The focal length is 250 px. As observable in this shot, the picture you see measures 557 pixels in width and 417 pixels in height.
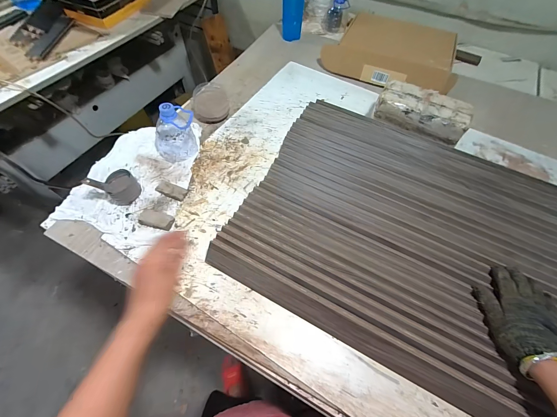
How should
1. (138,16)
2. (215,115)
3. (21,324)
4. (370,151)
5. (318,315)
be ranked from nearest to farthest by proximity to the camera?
1. (318,315)
2. (370,151)
3. (215,115)
4. (138,16)
5. (21,324)

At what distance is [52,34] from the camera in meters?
1.016

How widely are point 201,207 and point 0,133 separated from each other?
4.306 feet

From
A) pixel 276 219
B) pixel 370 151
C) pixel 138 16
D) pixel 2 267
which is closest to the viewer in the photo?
pixel 276 219

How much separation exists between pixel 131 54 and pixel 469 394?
1.991m

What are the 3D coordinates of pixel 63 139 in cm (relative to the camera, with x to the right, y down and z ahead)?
(-112.7, -36.0, 132.6)

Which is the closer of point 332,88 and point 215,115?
point 215,115

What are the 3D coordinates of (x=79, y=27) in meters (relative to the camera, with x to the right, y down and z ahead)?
(-0.845, -0.772, 1.076)

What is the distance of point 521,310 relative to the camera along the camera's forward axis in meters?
0.405

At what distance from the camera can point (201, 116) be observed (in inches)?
29.37

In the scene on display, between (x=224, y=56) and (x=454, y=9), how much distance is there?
4.002ft

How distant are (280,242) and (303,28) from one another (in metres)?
1.049

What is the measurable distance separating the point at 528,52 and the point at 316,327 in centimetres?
139.3

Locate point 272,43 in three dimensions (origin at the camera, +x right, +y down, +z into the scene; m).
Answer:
(-0.025, -0.661, 1.015)

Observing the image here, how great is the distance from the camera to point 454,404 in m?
0.411

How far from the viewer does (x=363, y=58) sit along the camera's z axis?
0.859 m

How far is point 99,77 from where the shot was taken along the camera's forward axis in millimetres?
1395

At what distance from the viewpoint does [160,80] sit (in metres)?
1.695

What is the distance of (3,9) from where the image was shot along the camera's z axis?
1.112m

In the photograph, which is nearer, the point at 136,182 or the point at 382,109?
the point at 136,182

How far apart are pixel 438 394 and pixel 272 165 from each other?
0.537 m

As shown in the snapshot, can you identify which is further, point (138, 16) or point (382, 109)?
point (138, 16)

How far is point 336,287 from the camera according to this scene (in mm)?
467
